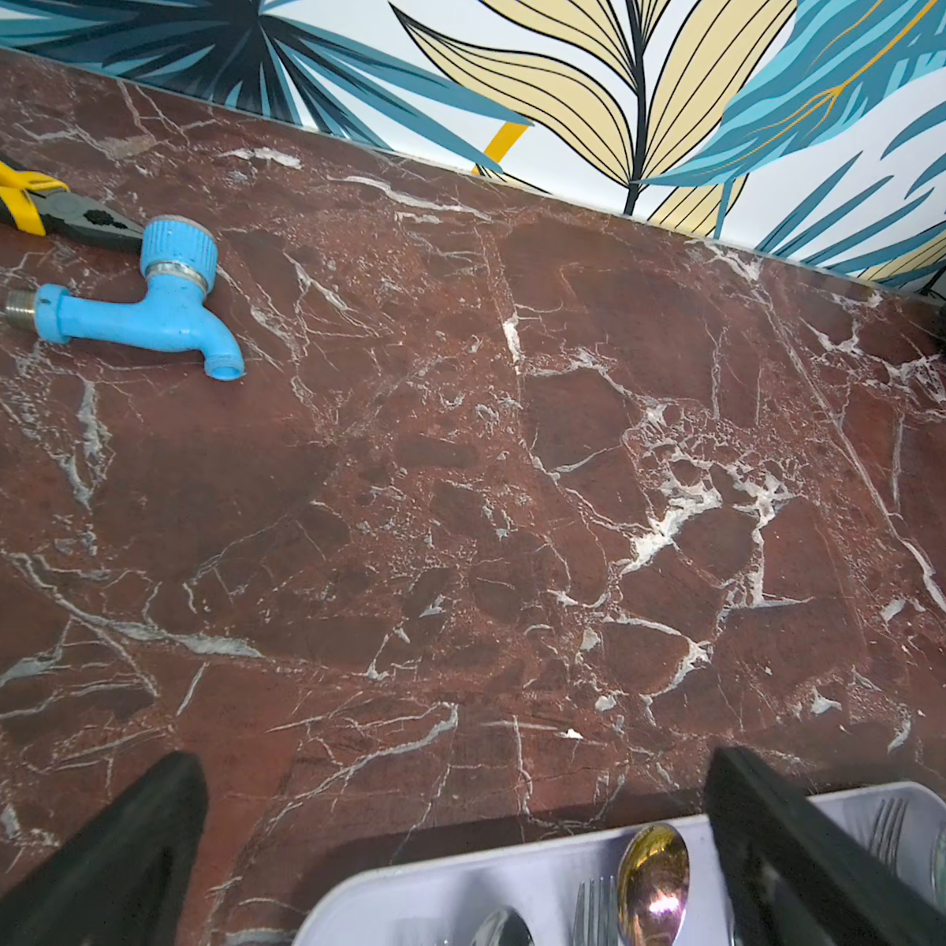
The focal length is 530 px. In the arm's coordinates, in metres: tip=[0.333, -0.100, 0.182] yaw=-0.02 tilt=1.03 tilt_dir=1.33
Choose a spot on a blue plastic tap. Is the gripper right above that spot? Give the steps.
Blue plastic tap: at (140, 308)
Spot straight below the gripper: (325, 788)
Error right in the picture: about -0.123 m
Error up in the picture: about 0.204 m
Picture right, in the arm's axes = (cos(yaw), sin(yaw)) = (cos(-0.02), sin(-0.02)) = (1.000, -0.020)
Picture up, in the arm's axes = (-sin(yaw), cos(yaw)) = (0.020, 1.000)
Move = error right * picture right + error up * picture up = -0.123 * (1.000, -0.020) + 0.204 * (0.020, 1.000) = (-0.119, 0.206) m
Goal = tip + move = (0.333, -0.100) + (-0.119, 0.206) = (0.214, 0.106) m
Length of the move = sqrt((-0.119)^2 + 0.206^2) = 0.238 m
Lined up (within 0.02 m)? 0.238 >= 0.02, so no
